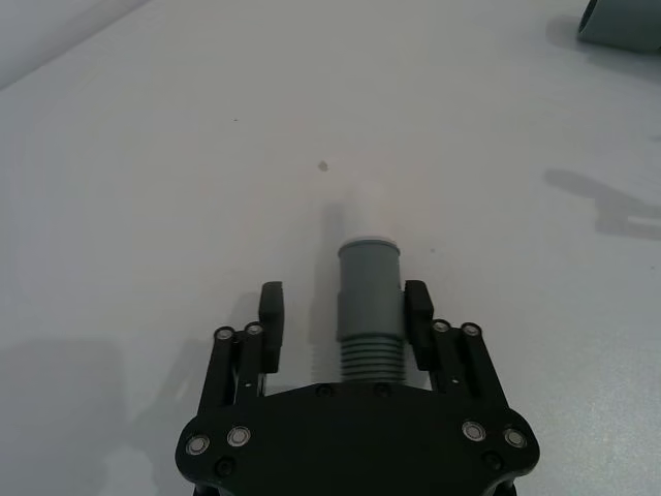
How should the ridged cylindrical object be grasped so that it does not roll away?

Centre the open fingers on either side of it and close them gently.

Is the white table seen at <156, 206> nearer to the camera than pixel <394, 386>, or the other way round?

When pixel <394, 386> and the white table seen at <156, 206> are compared by distance to the camera, the closer is pixel <394, 386>.

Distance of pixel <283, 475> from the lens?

In camera coordinates, pixel <283, 475> has a depth of 8.8 centimetres.

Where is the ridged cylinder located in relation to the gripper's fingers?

Between the two fingers.

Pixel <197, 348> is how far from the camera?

The distance between the lens and pixel <197, 348> is 16.6 centimetres.

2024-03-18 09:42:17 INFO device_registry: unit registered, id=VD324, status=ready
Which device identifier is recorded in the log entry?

The identifier is VD324.

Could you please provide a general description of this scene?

A black two-fingered gripper is positioned over a pale, smooth surface marked by a few small specks. A grey cylindrical object with a ridged section lies between its fingers, and part of another hollow, dark greyish object is visible in the upper right corner. Soft shadows fall across the surface.

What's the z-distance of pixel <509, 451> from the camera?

Pixel <509, 451> sits 9.5 centimetres from the camera.

